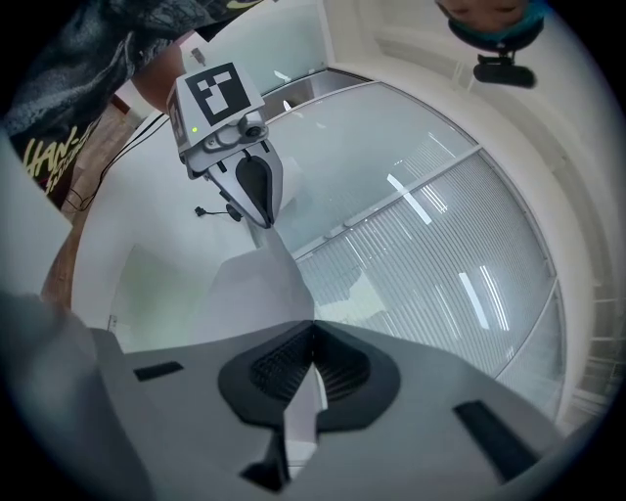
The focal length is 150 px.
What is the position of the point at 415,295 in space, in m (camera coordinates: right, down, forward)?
(0.365, 0.168, 0.452)

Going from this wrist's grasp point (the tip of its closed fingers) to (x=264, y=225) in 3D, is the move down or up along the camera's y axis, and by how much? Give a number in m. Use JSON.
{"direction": "up", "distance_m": 0.084}

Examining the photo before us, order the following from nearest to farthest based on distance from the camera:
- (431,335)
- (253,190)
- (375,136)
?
(253,190) → (431,335) → (375,136)

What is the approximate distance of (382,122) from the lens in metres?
0.642

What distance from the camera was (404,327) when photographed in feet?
1.450

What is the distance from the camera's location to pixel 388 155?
1.926 ft

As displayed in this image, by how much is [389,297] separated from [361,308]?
108 mm

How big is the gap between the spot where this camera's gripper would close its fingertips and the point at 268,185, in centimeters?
17.0

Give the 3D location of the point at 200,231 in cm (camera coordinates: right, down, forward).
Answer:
(-28.5, -4.2, 31.9)

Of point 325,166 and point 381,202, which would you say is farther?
point 325,166

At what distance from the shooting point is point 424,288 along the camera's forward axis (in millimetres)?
449

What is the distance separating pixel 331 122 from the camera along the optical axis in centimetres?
71.9

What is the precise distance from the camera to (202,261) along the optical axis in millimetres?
282

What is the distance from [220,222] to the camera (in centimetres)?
43.3

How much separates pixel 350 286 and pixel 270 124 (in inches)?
45.37

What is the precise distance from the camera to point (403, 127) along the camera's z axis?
60.7 centimetres

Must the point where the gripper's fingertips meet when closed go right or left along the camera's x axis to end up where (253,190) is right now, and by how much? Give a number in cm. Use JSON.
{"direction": "left", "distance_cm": 7.5}

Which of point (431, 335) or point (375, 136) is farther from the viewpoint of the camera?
point (375, 136)

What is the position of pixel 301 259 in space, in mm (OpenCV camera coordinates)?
(-43, 46, 567)

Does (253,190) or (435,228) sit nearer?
(253,190)

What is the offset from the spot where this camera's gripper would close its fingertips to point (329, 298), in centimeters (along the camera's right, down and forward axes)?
(6.7, 13.6, 42.1)

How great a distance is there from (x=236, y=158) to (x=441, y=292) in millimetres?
685

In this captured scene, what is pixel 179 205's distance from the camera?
0.285 meters

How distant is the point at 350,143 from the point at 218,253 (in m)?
0.766

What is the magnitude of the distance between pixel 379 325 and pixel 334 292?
20.5 cm

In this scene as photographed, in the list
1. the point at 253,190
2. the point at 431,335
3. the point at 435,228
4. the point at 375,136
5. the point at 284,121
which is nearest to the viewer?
the point at 253,190

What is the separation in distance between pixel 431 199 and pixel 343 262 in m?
0.462
